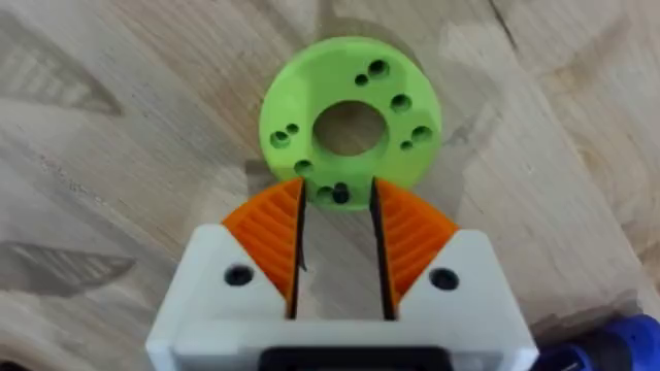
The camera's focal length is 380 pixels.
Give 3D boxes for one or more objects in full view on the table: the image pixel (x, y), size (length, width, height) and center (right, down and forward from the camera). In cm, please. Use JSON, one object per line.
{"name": "green plastic ring", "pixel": [328, 72], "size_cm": [8.3, 8.3, 2.3], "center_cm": [1.0, -3.0, 18.8]}

